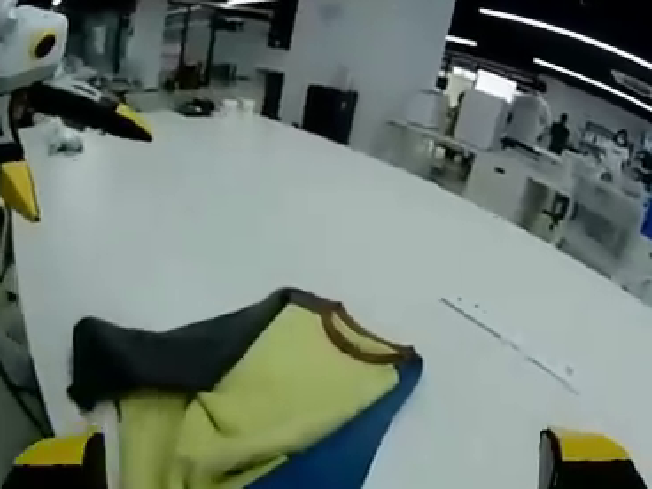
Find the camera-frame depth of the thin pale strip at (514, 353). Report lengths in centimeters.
Roughly 50.1 cm.
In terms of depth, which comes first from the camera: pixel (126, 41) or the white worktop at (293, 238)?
The white worktop at (293, 238).
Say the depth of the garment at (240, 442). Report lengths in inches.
Roughly 10.2 in.
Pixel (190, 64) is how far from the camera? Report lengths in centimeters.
Roughly 597.7 cm.
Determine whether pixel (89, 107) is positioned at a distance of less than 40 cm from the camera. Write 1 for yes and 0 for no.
1
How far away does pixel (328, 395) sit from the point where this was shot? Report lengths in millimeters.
Roughly 373 mm.
